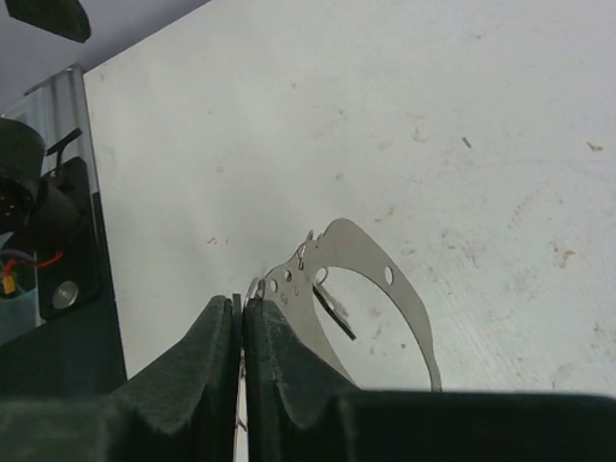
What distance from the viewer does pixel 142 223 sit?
0.521 meters

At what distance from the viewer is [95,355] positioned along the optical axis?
1.483 feet

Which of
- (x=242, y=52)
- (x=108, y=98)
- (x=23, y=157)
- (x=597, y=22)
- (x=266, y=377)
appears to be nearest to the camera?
(x=266, y=377)

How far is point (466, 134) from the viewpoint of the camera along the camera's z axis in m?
0.462

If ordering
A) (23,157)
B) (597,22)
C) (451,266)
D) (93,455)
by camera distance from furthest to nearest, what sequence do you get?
(597,22) → (23,157) → (451,266) → (93,455)

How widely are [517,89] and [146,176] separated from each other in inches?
14.54

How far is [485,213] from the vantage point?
16.50 inches

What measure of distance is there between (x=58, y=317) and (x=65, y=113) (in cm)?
30.0

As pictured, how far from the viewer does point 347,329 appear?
0.401m

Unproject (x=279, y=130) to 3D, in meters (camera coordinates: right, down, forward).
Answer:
(-0.030, -0.101, 0.529)

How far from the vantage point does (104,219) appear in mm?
540

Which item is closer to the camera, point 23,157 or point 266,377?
point 266,377

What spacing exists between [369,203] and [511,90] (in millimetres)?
157

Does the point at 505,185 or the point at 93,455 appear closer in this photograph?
the point at 93,455

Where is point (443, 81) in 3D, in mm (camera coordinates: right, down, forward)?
(122, -137, 498)

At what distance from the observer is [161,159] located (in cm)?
56.0

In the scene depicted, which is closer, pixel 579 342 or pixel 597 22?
pixel 579 342

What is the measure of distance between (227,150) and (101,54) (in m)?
0.311

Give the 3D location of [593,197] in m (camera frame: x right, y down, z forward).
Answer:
(0.205, -0.024, 0.401)

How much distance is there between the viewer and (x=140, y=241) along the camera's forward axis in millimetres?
510

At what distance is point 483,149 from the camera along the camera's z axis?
449 mm

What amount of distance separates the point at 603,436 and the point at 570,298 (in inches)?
14.61

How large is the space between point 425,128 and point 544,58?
0.384 feet
